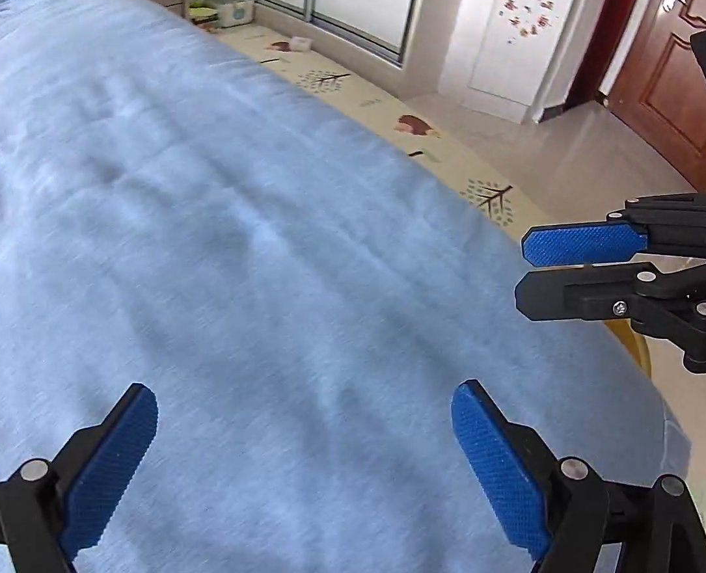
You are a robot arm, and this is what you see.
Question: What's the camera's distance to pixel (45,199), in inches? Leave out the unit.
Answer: 7.7

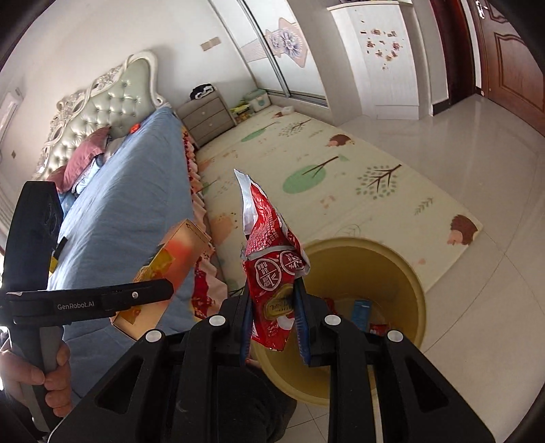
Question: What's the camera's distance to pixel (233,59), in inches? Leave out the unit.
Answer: 62.4

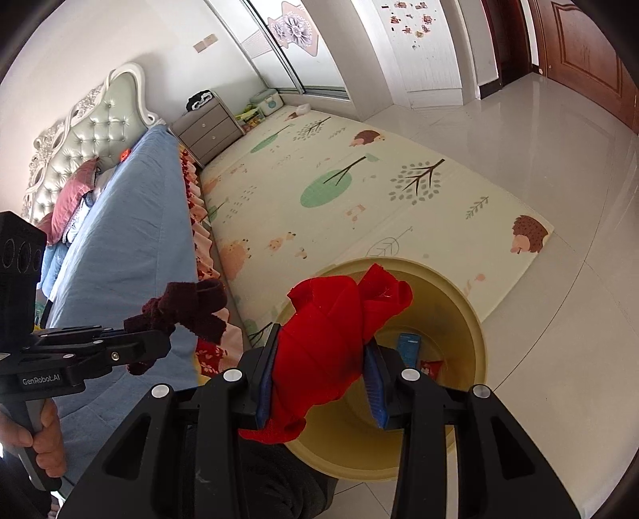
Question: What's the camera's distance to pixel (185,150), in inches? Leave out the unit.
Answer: 55.5

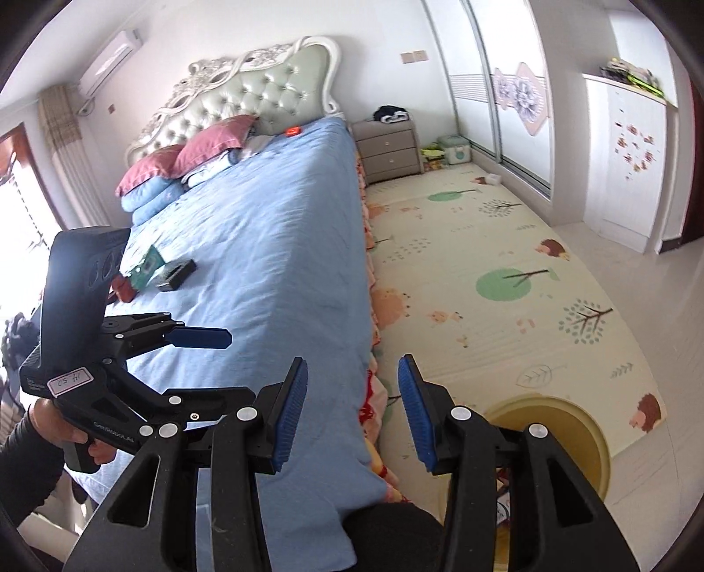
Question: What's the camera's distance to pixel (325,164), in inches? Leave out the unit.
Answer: 28.9

